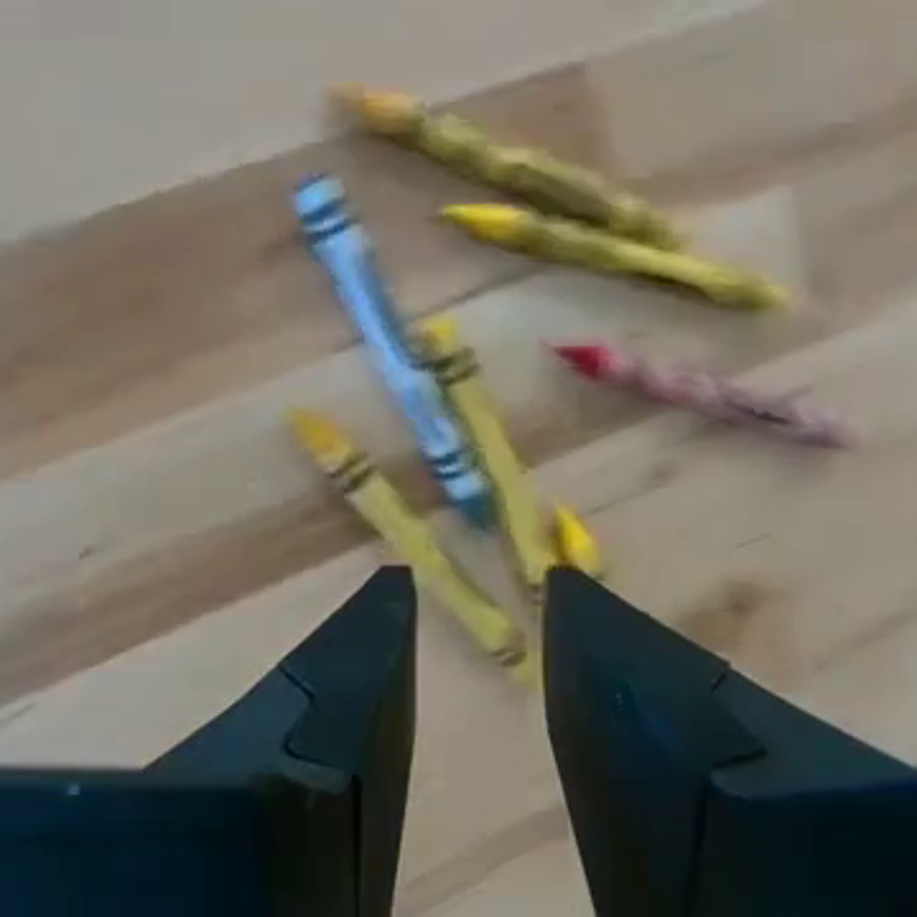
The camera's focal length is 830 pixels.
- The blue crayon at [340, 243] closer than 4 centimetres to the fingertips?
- no
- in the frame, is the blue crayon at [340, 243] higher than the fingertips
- yes
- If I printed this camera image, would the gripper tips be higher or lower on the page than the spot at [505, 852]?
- higher
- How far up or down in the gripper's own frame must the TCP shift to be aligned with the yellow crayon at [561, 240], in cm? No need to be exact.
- 4 centimetres up
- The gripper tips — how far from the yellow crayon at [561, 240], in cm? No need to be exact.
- around 11 centimetres
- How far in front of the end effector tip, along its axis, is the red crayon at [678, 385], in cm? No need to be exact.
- around 11 centimetres
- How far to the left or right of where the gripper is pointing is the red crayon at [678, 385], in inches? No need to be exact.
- 2 inches right
